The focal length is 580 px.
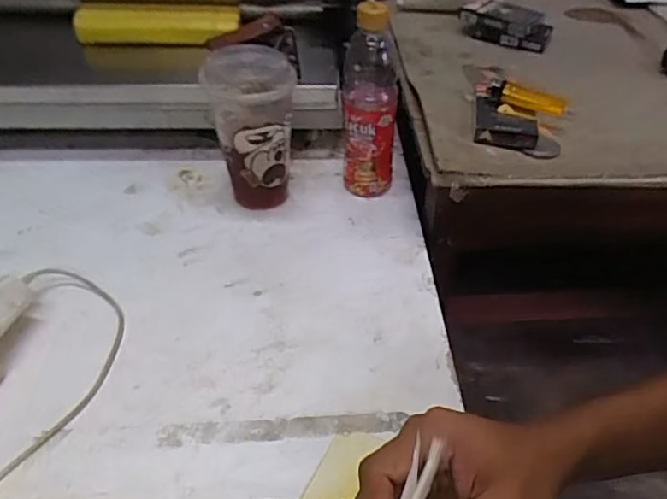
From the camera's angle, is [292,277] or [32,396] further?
[292,277]

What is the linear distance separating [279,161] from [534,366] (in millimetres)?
981

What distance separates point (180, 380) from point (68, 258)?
0.641ft

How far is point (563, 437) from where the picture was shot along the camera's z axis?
305 millimetres

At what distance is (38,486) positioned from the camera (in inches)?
15.98

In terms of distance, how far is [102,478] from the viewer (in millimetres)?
407

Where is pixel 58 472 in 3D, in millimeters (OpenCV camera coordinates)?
(-189, 155, 412)

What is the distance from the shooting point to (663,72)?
72.7 cm

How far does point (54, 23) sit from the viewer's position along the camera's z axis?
0.82 m

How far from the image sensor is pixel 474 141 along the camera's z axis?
57.7 cm

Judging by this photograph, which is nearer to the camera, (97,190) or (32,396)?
(32,396)

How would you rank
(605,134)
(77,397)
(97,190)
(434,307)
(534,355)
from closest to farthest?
1. (77,397)
2. (434,307)
3. (605,134)
4. (97,190)
5. (534,355)

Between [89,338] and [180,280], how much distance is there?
96mm

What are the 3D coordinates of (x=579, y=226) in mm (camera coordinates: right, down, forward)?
(275, -26, 631)

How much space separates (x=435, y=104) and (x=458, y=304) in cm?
51.6

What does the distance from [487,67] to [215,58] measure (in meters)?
0.34

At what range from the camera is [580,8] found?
936 millimetres

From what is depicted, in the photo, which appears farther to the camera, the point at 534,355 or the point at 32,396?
the point at 534,355

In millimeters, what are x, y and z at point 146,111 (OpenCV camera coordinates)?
(-210, -155, 703)

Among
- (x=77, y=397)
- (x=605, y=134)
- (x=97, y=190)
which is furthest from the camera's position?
(x=97, y=190)

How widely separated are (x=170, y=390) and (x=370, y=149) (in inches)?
12.64

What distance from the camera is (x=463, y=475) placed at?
277 mm

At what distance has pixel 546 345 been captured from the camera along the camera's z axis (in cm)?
138.6
